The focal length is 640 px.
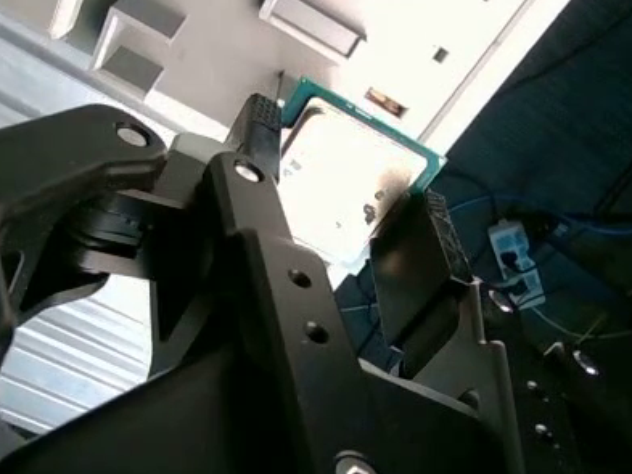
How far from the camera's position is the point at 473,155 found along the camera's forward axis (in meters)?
1.332

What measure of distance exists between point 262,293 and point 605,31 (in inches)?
50.47

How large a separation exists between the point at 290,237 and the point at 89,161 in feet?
0.108

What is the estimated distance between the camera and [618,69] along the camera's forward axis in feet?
4.010

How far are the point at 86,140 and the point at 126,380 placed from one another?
1.521ft

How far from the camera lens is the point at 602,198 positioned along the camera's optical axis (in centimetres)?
136.7

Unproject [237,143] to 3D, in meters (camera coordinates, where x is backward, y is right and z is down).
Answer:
(-0.136, -0.017, -0.020)

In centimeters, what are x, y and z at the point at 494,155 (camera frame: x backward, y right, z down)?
(-133.0, 36.4, -16.7)

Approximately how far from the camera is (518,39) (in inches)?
14.43

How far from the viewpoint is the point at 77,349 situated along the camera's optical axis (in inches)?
19.97

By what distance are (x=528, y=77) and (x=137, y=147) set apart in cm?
124.5

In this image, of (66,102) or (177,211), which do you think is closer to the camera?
(177,211)

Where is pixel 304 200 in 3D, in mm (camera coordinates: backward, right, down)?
(-152, -3, -9)

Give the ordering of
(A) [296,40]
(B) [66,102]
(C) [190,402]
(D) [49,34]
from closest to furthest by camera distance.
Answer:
(C) [190,402] → (D) [49,34] → (A) [296,40] → (B) [66,102]

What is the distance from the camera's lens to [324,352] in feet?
0.262

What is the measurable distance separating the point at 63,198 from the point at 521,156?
1.329 metres

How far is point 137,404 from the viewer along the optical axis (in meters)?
0.070

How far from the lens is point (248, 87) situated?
0.378 metres

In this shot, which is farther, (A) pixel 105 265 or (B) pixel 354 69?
(B) pixel 354 69

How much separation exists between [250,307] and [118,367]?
470 millimetres

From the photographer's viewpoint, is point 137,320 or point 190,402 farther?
point 137,320

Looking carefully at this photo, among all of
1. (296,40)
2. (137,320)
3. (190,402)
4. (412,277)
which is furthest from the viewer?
(137,320)

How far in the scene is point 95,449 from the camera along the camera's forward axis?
0.204ft
